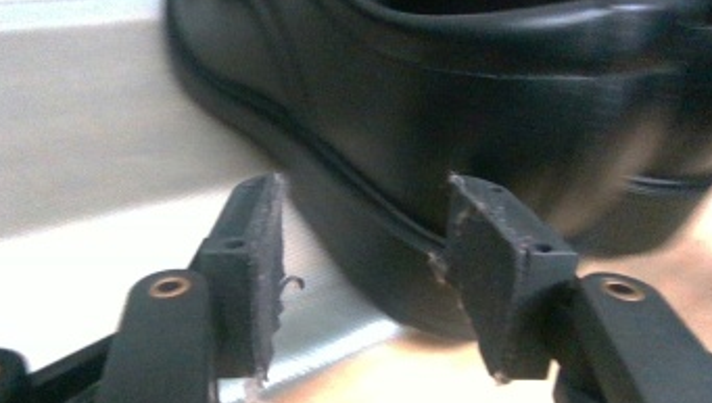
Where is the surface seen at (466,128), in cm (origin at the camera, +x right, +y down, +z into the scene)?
(2.3, -1.5, 9.5)

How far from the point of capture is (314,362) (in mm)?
144

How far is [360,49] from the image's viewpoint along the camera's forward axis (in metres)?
0.101

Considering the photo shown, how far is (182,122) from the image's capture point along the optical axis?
19.9 cm

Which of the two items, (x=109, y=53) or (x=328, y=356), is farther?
(x=109, y=53)

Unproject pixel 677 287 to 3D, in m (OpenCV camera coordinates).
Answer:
(0.134, 0.036, 0.197)

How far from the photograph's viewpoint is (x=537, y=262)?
0.073 m

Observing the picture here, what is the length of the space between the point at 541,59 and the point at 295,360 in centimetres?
10.9

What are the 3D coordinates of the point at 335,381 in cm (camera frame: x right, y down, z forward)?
(-0.7, 5.6, 14.2)

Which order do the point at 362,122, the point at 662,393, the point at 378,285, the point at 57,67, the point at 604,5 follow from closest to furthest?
the point at 662,393, the point at 604,5, the point at 362,122, the point at 378,285, the point at 57,67

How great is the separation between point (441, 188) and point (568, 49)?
3.7cm

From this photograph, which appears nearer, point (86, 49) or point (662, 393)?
point (662, 393)

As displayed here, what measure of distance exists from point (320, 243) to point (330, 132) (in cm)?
5.5

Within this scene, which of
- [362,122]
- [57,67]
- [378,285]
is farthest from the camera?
[57,67]

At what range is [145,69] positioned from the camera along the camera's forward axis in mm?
216

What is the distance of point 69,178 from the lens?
167 mm

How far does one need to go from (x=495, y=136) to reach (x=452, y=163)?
1.1cm

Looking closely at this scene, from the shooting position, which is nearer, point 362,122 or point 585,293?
point 585,293

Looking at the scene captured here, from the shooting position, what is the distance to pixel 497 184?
10.0 cm

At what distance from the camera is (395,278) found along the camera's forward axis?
0.149 metres

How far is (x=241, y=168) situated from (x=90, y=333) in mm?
84

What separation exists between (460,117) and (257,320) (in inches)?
2.21

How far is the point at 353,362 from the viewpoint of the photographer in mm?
147
